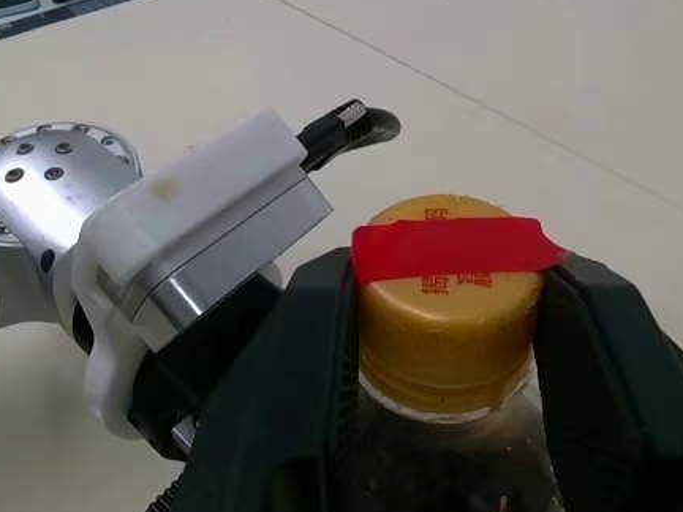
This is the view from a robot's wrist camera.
From this vantage point, how far off is the point at (105, 179)? I'd say 19.6cm.
How far off is the point at (373, 131) from whoever took this picture? I'd say 15.6cm.
What is the direct line distance between the point at (373, 131) and the point at (652, 244)? It's about 20.3cm.
Is the point at (280, 8) less than 89cm from the camera? (Y/N) Y
What is the Euclidean distance between the point at (280, 8) and the point at (386, 239)? Roughly 52.2cm.
Could you check which is nearer to the camera, the point at (402, 452) or the point at (370, 54)? The point at (402, 452) is closer.
camera to the point at (386, 239) distance pls Roughly 8.9cm.
